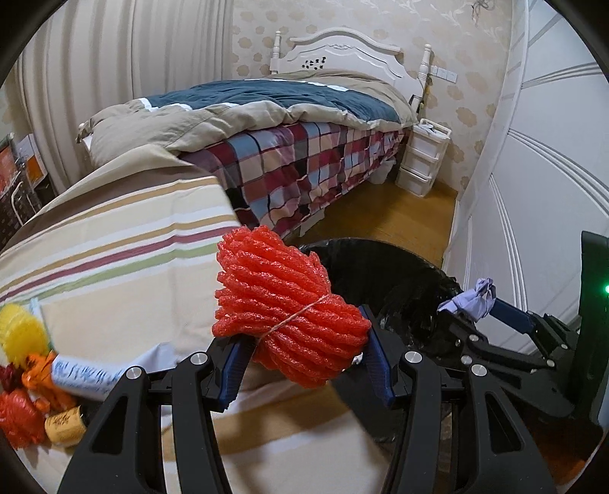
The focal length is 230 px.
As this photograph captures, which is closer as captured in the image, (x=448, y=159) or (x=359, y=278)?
(x=359, y=278)

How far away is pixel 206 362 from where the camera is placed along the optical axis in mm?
70

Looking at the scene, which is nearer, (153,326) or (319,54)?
(153,326)

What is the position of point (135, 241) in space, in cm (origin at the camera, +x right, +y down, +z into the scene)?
(-17.3, -1.4, 19.1)

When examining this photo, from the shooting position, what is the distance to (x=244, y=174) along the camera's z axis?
19.58 inches

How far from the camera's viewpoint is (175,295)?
0.158 m

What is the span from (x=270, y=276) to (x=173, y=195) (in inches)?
9.07

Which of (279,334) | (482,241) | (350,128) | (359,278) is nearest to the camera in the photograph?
(279,334)

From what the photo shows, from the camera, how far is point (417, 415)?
0.047 meters

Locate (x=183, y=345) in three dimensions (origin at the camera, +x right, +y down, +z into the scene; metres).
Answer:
(-0.081, 0.060, 0.131)

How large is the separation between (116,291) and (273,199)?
0.516m

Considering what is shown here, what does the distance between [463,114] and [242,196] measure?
1905 mm

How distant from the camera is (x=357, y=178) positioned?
1.109 meters

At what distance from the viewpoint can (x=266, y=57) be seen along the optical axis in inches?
71.92

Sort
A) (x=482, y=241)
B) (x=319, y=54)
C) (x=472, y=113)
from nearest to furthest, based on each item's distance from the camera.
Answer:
(x=482, y=241) → (x=472, y=113) → (x=319, y=54)

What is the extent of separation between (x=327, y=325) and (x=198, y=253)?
14.7 centimetres

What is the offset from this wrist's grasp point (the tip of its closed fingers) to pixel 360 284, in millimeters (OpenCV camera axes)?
(83, 9, 217)

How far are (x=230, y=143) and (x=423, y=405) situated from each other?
521 mm

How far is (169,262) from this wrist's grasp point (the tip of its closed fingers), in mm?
132

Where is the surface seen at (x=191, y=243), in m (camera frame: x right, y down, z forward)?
(-0.106, -0.011, 0.197)

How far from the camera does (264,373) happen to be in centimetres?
12.7

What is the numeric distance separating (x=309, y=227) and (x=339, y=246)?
886mm

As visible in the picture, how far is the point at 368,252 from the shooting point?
1.105 ft

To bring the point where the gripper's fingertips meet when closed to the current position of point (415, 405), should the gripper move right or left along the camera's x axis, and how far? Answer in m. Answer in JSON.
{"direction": "right", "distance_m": 0.031}

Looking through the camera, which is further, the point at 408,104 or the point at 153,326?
the point at 408,104

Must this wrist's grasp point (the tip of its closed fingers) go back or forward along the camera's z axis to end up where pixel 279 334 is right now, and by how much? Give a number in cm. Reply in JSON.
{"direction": "back", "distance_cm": 4.4}

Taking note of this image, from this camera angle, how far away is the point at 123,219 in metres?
0.212
